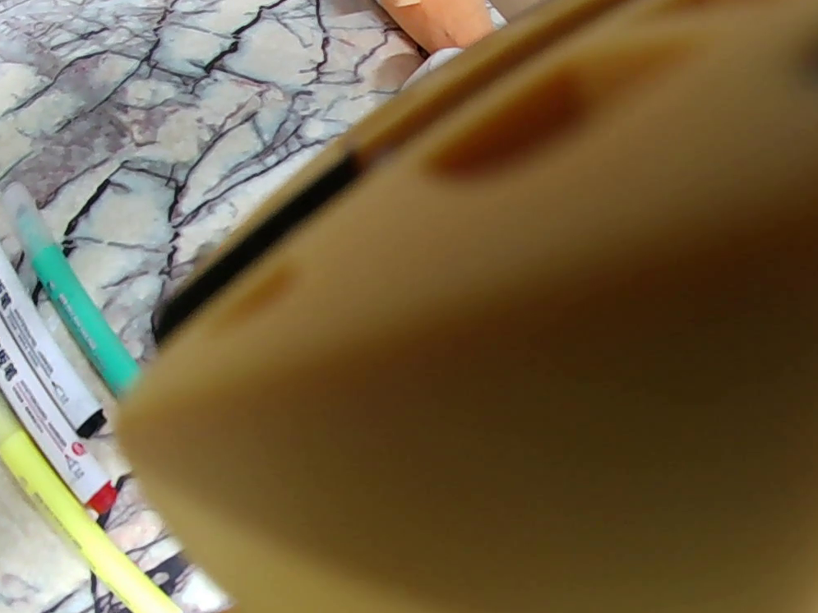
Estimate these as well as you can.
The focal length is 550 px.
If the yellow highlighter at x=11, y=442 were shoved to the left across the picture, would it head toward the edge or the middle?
the edge
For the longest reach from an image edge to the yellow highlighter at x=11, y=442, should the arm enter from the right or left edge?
right
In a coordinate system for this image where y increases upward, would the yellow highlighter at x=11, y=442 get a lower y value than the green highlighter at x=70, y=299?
yes
